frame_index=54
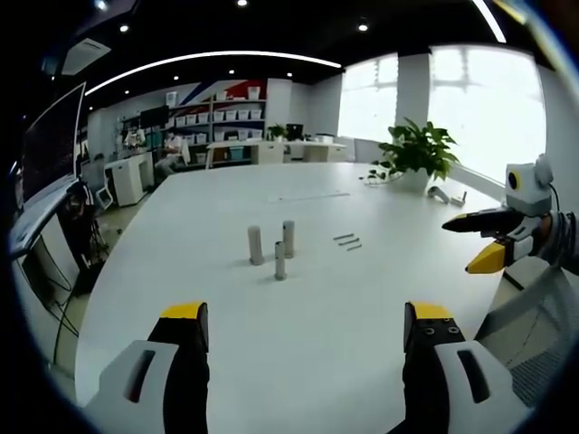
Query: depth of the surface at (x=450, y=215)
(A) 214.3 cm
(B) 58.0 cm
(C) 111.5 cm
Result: B
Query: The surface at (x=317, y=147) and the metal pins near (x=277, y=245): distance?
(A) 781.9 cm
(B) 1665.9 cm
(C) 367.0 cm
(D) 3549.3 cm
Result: C
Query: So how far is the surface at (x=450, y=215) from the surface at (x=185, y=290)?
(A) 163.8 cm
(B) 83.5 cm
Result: B
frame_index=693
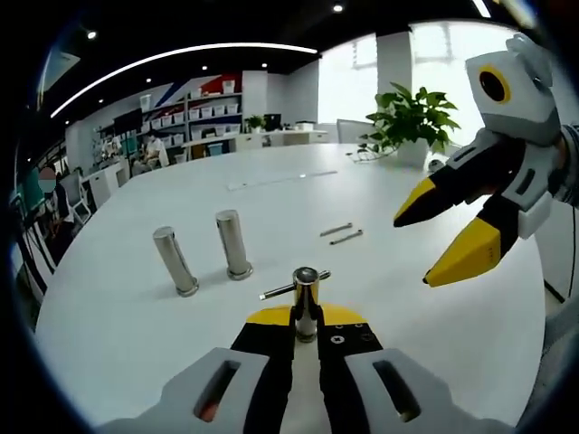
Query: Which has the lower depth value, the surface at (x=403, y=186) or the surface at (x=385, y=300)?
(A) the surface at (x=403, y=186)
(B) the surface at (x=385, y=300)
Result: B
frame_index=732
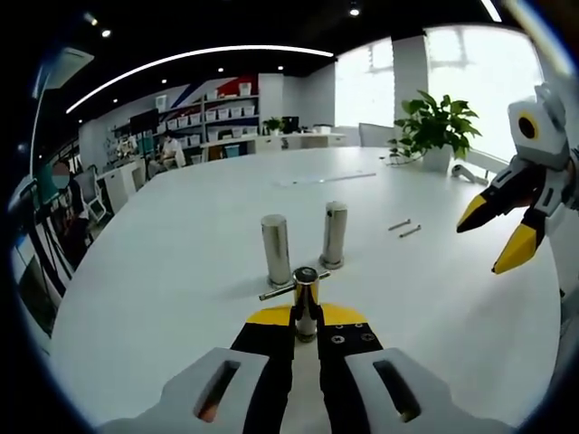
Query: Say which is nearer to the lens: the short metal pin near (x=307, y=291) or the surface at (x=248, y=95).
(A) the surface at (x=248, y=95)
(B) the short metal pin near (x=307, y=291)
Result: B
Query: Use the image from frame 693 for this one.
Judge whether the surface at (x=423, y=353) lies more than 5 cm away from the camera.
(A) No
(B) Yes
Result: B
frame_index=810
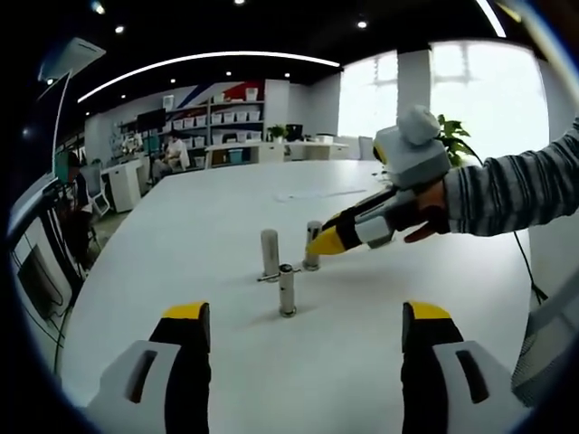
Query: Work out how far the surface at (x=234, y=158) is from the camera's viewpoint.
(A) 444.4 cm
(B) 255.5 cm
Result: A
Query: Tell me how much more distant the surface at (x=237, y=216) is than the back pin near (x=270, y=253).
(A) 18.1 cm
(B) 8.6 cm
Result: A
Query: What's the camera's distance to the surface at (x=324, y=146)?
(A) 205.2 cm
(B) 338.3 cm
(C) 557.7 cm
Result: B
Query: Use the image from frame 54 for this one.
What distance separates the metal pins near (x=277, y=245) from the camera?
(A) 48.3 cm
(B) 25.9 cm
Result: B
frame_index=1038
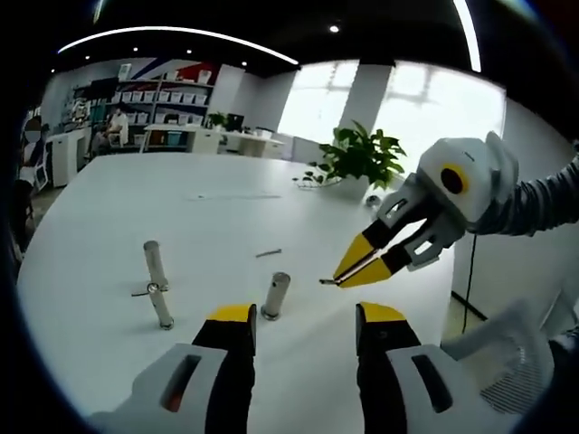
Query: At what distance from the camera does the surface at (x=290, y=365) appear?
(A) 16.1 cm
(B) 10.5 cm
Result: A
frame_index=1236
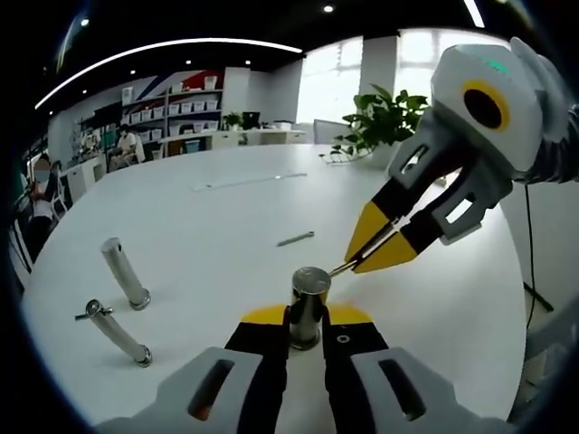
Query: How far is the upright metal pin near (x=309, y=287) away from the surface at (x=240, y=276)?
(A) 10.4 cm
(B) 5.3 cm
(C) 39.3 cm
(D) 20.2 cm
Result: A
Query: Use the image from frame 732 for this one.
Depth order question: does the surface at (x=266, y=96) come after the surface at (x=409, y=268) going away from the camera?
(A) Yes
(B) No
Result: A
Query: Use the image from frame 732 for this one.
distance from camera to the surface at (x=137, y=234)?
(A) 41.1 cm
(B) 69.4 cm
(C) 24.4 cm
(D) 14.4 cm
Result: C
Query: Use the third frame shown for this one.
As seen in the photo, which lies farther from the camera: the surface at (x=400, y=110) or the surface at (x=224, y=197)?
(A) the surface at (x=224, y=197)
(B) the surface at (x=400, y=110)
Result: B
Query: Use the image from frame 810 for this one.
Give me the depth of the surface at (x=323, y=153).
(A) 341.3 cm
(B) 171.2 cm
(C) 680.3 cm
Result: A
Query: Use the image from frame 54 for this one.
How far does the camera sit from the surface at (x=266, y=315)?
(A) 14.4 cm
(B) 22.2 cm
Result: B
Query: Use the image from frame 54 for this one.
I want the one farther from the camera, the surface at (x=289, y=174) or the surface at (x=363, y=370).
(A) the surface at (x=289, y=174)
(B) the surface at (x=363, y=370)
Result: A
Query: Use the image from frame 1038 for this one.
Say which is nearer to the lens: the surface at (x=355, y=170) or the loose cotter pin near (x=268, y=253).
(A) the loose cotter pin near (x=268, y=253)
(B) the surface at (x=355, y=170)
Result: A
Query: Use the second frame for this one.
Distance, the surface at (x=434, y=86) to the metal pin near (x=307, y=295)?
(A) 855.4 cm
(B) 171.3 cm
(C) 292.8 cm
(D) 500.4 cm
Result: C
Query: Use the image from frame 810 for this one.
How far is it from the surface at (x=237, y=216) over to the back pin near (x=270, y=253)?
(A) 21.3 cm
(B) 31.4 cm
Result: A
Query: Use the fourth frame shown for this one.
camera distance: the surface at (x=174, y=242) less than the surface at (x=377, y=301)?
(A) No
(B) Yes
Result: A
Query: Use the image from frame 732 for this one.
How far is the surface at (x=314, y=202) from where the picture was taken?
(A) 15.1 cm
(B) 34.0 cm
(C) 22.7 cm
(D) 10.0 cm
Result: B
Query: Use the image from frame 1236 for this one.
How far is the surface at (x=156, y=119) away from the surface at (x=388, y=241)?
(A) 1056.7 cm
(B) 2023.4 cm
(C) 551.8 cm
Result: C
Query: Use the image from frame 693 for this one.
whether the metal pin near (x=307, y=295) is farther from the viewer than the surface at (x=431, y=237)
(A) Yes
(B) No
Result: B
